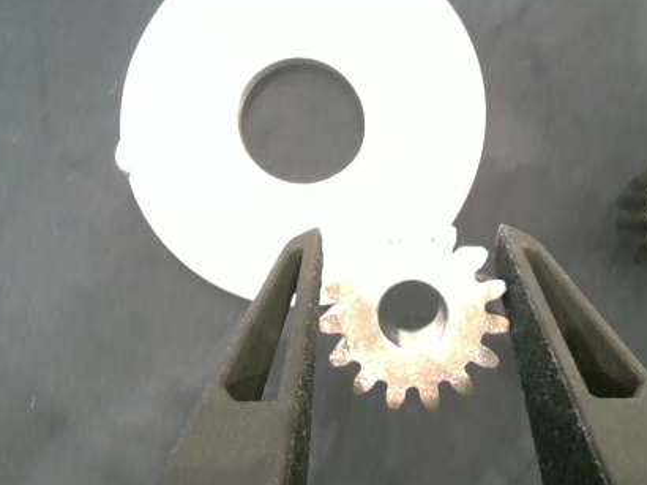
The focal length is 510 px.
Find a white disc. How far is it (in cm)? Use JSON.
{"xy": [379, 29], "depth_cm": 19.2}
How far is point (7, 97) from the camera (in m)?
0.206
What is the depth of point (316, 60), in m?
0.195
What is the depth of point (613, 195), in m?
0.199
